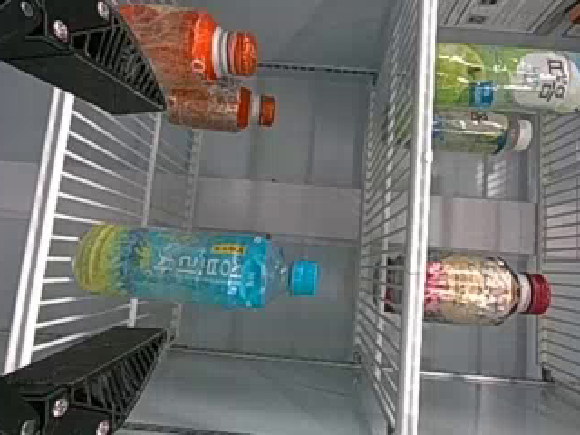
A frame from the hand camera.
The smaller orange bottle at (x=209, y=107) lies at roughly forty-seven centimetres from the camera.
When the spot at (x=508, y=106) and the spot at (x=89, y=22) are compared by distance to the camera, the closer is the spot at (x=89, y=22).
Looking through the camera, the spot at (x=209, y=48) is about thirty-four centimetres away.
Measured from the camera, the spot at (x=515, y=377) is fifty-seven centimetres away.
Between the spot at (x=89, y=22) and the larger orange bottle at (x=174, y=44), the distance is twenty-two centimetres.
The distance separating the smaller orange bottle at (x=209, y=107) and the spot at (x=508, y=106) is roughly thirty-two centimetres.
